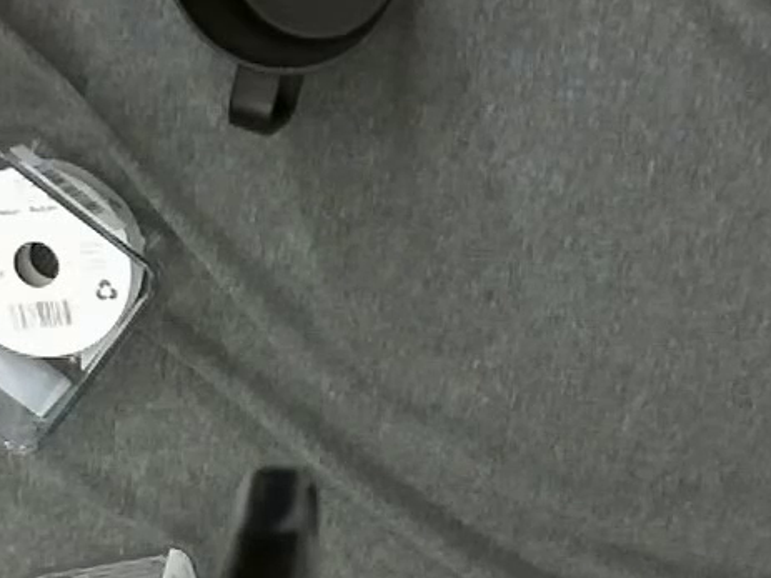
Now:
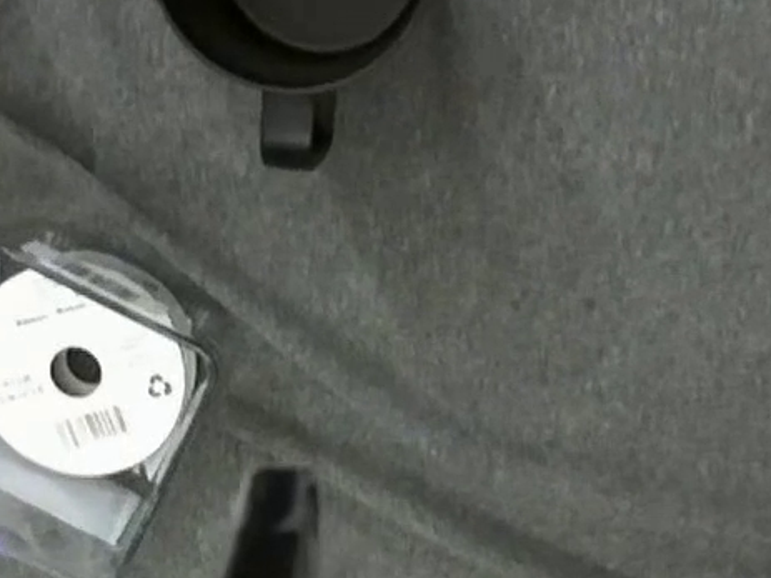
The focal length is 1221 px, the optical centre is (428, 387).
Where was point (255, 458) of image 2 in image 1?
[178, 371]
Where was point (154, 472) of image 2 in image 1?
[87, 363]
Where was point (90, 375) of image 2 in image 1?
[48, 270]
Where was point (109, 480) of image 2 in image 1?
[46, 362]
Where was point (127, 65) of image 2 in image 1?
[130, 9]
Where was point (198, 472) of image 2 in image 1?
[126, 372]
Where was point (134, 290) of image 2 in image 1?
[99, 204]
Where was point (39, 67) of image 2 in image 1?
out of view
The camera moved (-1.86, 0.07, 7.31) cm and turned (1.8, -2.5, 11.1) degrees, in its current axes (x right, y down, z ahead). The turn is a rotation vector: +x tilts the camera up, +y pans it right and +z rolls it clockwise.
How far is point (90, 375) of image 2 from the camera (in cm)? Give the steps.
Same point in image 1: (48, 270)
Lens distortion: small
Without the rotation = (48, 270) rotated by (-1.8, 2.5, -11.1) degrees = (94, 379)
Disparity in x = 94 − 90 = 4 px, too small to triangulate
Depth by eye ≈ 46.7 cm
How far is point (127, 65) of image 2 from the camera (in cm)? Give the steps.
Same point in image 1: (130, 9)
Lens distortion: small
Without the rotation = (130, 9) rotated by (-1.8, 2.5, -11.1) degrees = (126, 112)
Disparity in y = 112 − 65 = 47 px
Pixels from centre = 112 − 387 = -275 px
Depth = (focal length × move down − pixels from centre × move ahead) ÷ disparity = (1221 × 0.07 − (-275) × 7.31) ÷ 47 = (85.47 − (-2010.25)) ÷ 47 = 2095.72 ÷ 47 = 44.6 cm
